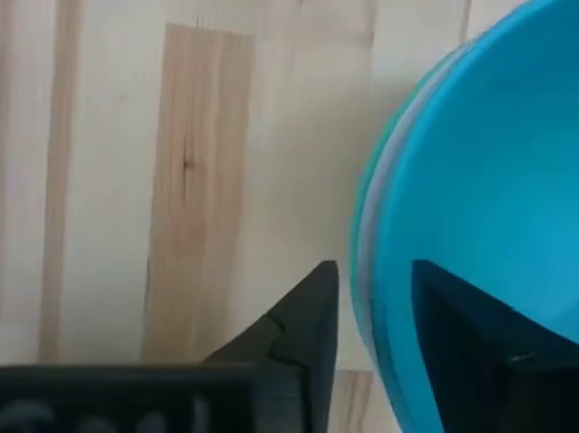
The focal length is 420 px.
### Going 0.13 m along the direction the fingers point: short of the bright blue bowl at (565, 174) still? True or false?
False

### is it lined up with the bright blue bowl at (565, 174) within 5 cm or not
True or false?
False

